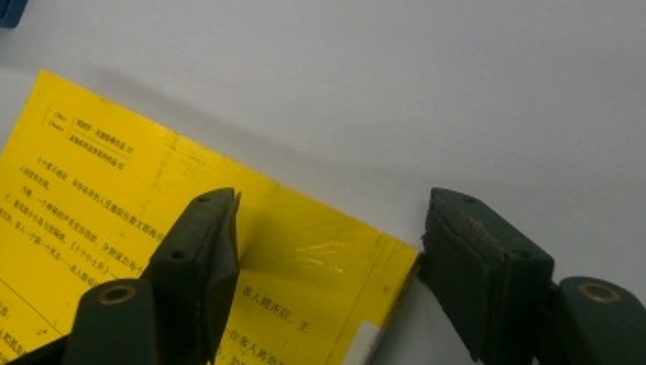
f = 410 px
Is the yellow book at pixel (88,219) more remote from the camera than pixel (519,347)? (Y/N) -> Y
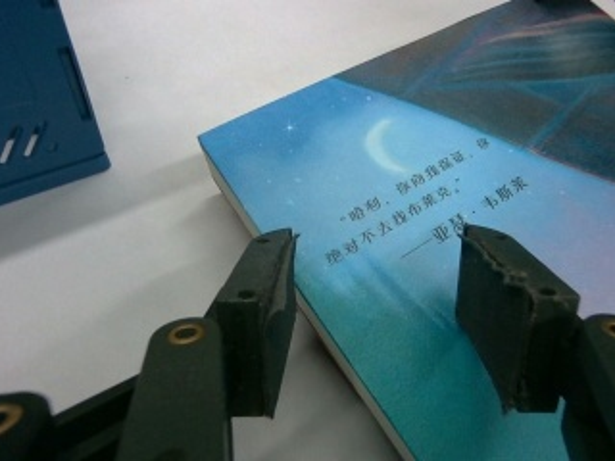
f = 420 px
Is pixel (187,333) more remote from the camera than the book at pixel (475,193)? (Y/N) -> N
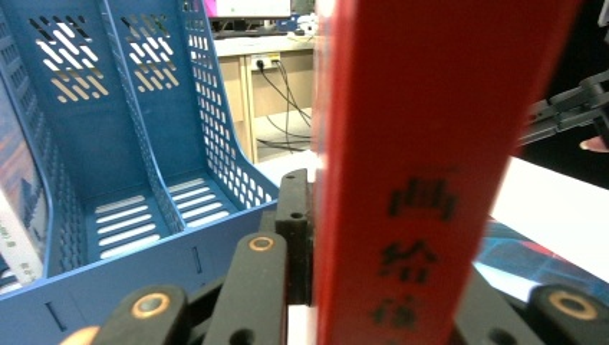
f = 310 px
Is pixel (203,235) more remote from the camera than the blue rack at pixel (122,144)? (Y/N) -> N
